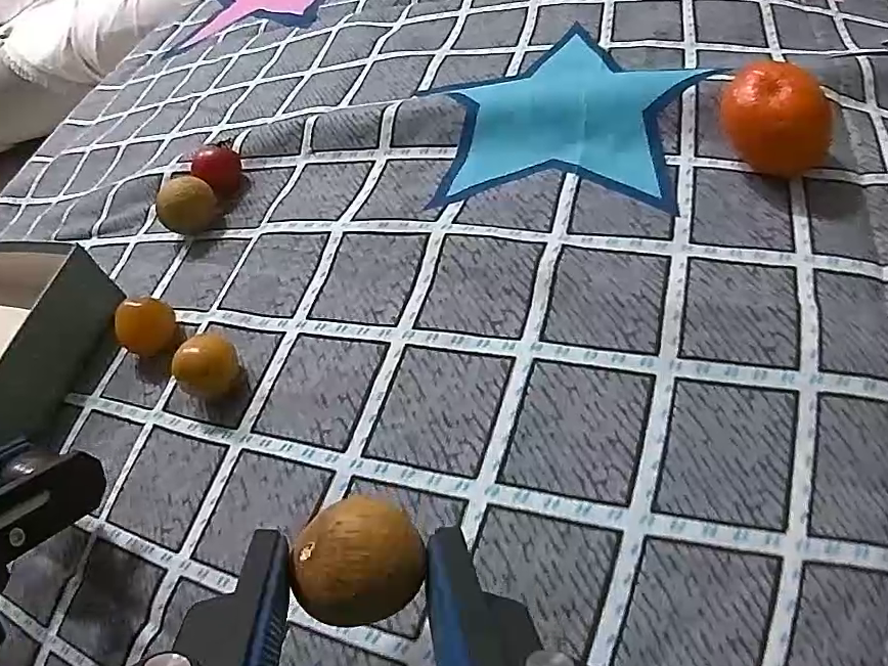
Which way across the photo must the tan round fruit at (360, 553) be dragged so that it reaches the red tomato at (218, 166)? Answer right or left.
Left
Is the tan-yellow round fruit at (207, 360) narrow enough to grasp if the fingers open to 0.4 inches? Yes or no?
No
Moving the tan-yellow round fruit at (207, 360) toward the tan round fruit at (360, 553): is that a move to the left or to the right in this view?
Right
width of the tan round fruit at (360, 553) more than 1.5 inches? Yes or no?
No
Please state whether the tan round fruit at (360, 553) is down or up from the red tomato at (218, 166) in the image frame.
Down
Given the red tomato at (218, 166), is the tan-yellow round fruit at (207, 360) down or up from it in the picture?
Down
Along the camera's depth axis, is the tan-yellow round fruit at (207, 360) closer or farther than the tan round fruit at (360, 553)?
Farther
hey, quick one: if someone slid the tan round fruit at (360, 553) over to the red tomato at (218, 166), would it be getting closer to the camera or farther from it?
Farther
